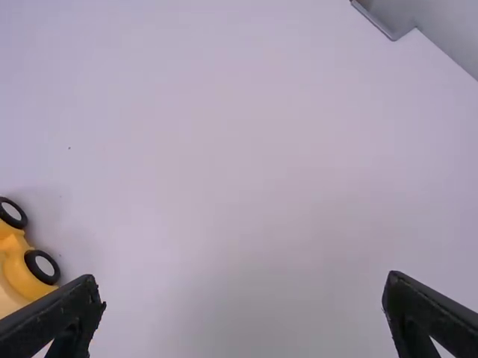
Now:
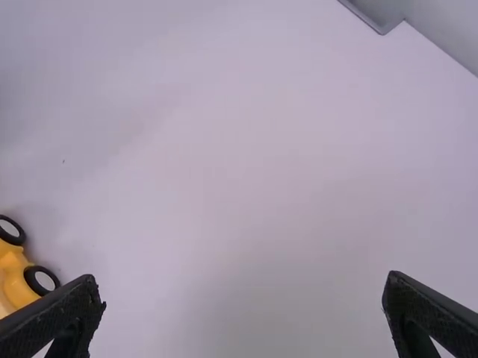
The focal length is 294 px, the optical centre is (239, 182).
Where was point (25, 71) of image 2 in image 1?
[34, 55]
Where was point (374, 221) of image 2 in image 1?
[377, 223]
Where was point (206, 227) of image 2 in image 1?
[209, 221]
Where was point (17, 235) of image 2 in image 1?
[19, 218]
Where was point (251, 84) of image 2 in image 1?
[261, 82]
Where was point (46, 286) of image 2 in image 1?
[46, 271]
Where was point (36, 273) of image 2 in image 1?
[37, 257]
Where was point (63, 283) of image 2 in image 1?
[62, 269]
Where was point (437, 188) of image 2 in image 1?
[440, 194]
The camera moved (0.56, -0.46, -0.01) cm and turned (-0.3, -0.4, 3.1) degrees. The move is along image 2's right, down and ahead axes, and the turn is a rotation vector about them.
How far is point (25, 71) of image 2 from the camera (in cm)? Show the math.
Match in image 1: (34, 55)
Lens distortion: small
Without the rotation = (34, 55) rotated by (0.3, 0.4, -3.1) degrees = (30, 65)
Parallax in y = 65 - 71 = -6 px, too small to triangulate
Estimated depth ≈ 26.1 cm
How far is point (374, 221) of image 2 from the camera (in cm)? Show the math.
Match in image 1: (377, 223)
Lens distortion: small
Without the rotation = (377, 223) rotated by (0.3, 0.4, -3.1) degrees = (381, 214)
Parallax in x = 381 - 374 = 7 px, too small to triangulate
Estimated depth ≈ 22.2 cm
